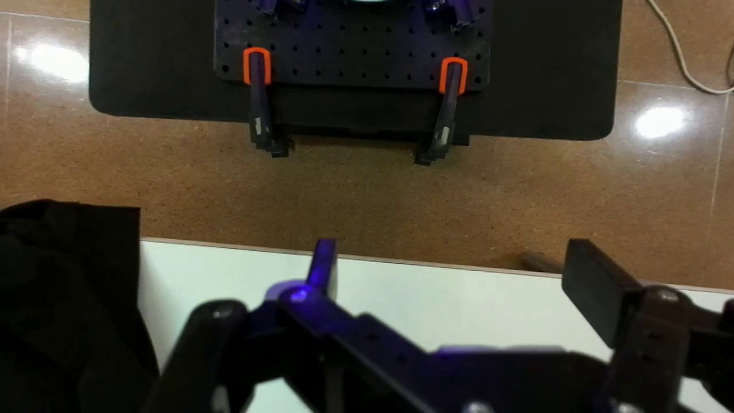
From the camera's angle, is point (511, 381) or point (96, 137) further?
point (96, 137)

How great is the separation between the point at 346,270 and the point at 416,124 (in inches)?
8.52

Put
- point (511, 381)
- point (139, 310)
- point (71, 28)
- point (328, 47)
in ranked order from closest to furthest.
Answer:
1. point (511, 381)
2. point (328, 47)
3. point (139, 310)
4. point (71, 28)

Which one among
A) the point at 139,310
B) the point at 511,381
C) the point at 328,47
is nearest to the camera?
the point at 511,381

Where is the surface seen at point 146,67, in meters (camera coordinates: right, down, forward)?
(-0.276, -0.174, 0.521)

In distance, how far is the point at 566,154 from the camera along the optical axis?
1.442m

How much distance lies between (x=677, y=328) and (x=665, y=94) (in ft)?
5.610

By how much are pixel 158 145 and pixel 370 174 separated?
0.710m

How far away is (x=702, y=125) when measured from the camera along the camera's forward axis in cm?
146.4

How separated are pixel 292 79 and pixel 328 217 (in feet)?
3.099

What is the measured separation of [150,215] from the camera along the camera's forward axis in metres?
1.407

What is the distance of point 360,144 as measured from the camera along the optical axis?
55.58 inches

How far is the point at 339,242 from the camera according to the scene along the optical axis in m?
1.425

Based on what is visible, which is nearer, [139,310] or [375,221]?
[139,310]

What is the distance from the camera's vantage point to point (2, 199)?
4.567ft

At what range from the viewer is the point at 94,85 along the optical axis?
0.519 meters

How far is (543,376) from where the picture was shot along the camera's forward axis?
0.290 ft

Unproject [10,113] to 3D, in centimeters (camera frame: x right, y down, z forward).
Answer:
(-118.0, -31.3, 138.6)

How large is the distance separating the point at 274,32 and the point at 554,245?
126.6 centimetres

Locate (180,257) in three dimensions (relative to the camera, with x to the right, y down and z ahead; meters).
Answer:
(-0.255, 0.067, 0.569)

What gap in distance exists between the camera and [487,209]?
143.8cm

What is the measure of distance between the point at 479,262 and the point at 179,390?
56.35 inches

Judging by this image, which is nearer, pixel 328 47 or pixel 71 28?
pixel 328 47
